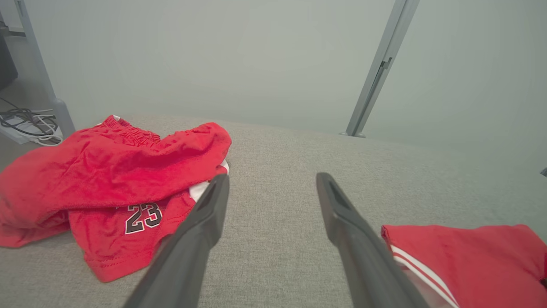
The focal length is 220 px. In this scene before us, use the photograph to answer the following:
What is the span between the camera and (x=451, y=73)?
706 millimetres

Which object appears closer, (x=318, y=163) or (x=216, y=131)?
(x=216, y=131)

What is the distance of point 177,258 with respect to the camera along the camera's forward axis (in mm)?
66

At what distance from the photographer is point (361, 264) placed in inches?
2.57

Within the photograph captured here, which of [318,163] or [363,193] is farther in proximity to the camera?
[318,163]

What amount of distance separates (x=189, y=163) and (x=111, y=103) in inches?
25.44

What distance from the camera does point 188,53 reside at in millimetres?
637

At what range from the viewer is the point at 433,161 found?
442mm

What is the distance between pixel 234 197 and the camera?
10.83 inches

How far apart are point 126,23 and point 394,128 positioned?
0.93 metres

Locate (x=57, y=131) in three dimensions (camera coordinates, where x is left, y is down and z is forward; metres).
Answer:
(1.089, -0.113, 1.099)

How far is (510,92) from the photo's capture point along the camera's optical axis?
2.407 feet

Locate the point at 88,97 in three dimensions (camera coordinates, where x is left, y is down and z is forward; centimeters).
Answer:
(59.1, -18.2, 70.3)

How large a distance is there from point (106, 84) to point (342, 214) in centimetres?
83.9

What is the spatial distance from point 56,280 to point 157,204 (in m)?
0.10

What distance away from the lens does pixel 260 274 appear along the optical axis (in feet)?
0.68

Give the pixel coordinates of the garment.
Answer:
[475, 257]
